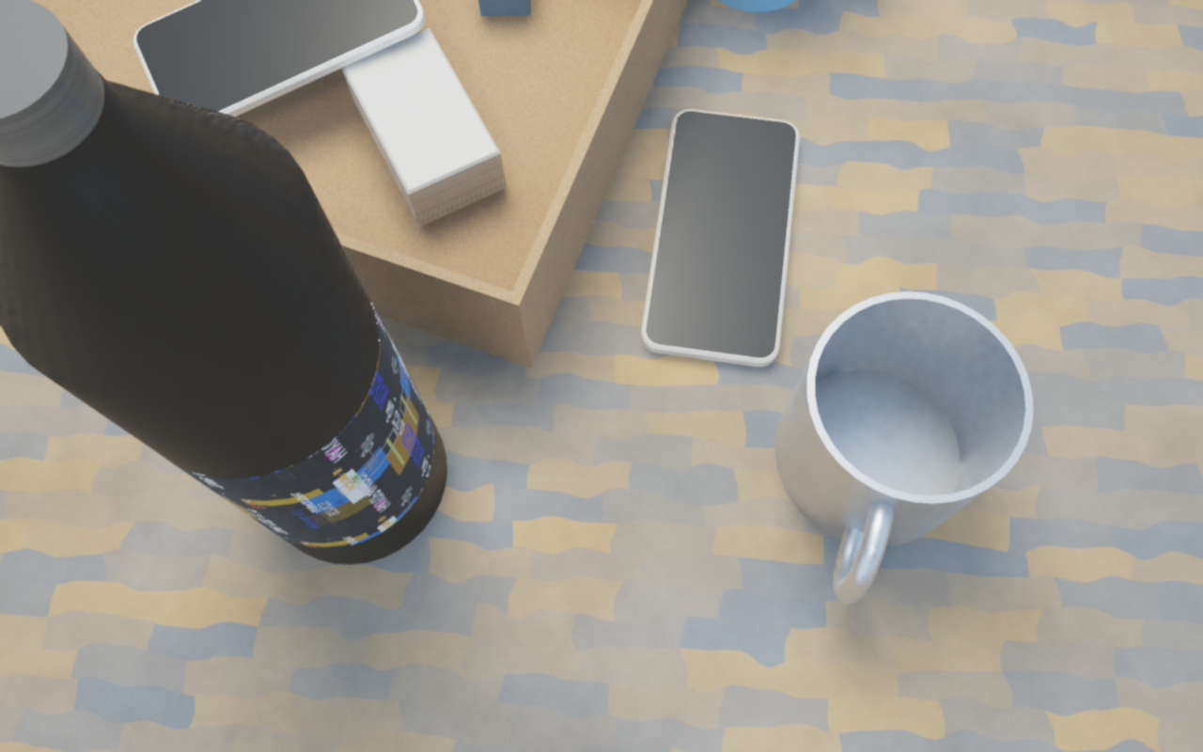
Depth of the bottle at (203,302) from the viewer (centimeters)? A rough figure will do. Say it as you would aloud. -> Twenty-five centimetres.
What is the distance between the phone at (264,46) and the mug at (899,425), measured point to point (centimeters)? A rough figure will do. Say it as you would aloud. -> Thirty-seven centimetres.
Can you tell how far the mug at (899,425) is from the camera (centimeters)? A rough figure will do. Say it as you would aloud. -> Fifty centimetres.
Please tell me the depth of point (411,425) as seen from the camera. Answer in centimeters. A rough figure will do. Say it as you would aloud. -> Forty-one centimetres.
